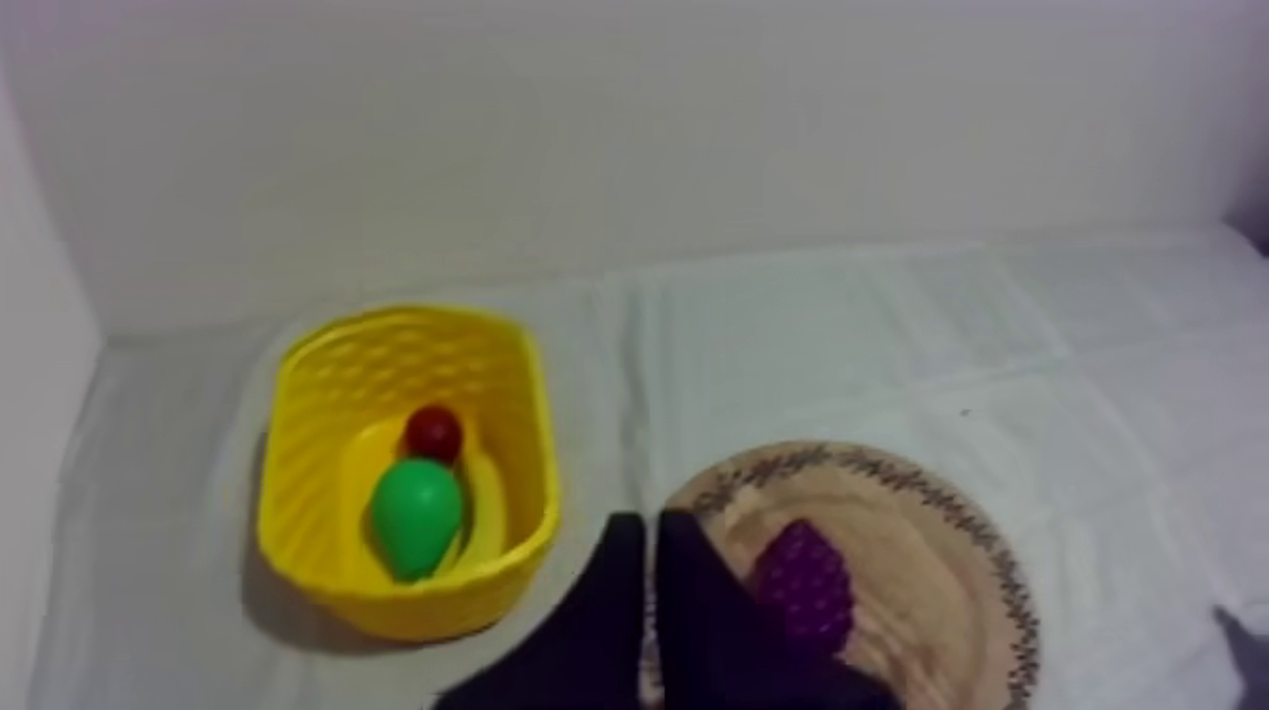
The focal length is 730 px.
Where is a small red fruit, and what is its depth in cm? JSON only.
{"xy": [433, 429], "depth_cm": 54.8}
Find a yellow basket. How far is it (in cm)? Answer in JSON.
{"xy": [389, 361], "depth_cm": 56.1}
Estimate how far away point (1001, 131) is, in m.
0.730
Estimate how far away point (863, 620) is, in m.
0.499
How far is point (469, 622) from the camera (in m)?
0.460
